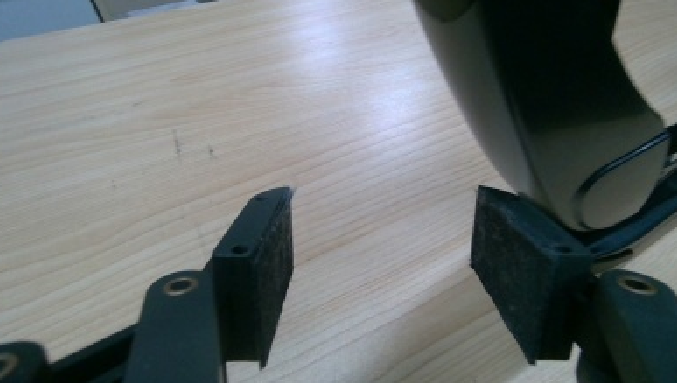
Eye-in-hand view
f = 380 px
Say how much deeper point x=434, y=72 sits than point x=525, y=310. I need it in m. Answer in a sentence.
Answer: Point x=434, y=72 is more remote from the camera than point x=525, y=310 by 0.252 m.
Compare the depth of point x=564, y=291 and point x=81, y=55. Which is farther? Answer in a sentence.
Answer: Depth comparison of point x=564, y=291 and point x=81, y=55: the farther is point x=81, y=55.
From the camera's point of view, is point x=214, y=44 more than 0.8 m away?
Answer: no
Please compute the straight-line distance between point x=123, y=7 and point x=434, y=72. I need it in m. Answer in a sentence.
Answer: The 3D distance between point x=123, y=7 and point x=434, y=72 comes to 1.304 m.
Estimate the camera's range to point x=123, y=7. I need it in m. Answer in a sentence.
Answer: The distance between the lens and point x=123, y=7 is 1.246 m.
Distance of point x=497, y=37 from the lens in m? Answer in a sentence.
Answer: Point x=497, y=37 sits 0.073 m from the camera.
How far is it from point x=81, y=55 over to point x=564, y=291 in m? Answer in a sentence.
Answer: The 3D distance between point x=81, y=55 and point x=564, y=291 comes to 0.462 m.
